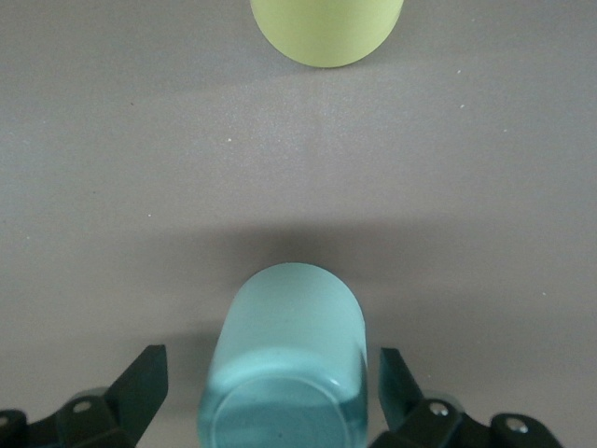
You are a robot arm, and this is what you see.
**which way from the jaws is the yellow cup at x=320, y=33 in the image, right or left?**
right

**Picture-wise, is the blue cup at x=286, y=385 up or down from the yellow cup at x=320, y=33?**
down

